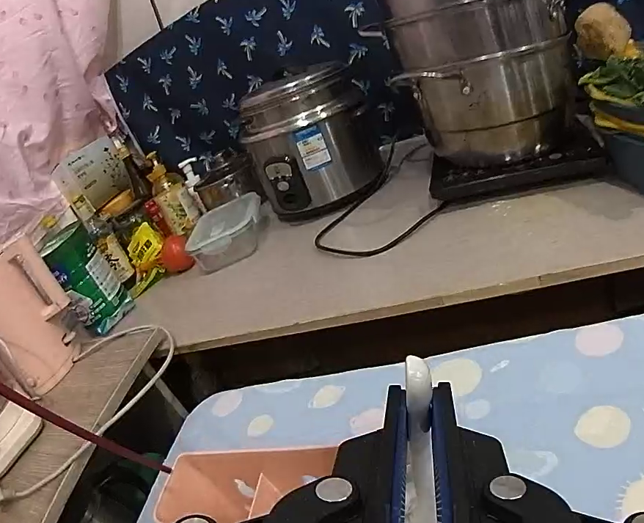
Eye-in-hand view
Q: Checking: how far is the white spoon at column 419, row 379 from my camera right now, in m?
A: 0.108
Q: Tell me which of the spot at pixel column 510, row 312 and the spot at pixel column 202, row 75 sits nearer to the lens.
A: spot at pixel column 510, row 312
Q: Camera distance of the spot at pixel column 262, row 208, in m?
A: 1.049
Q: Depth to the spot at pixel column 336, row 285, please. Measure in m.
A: 0.623
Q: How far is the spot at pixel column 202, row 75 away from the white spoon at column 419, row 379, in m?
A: 1.127
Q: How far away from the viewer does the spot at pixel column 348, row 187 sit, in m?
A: 0.826
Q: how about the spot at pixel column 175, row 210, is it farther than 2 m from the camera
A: no
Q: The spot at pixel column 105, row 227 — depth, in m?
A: 0.984
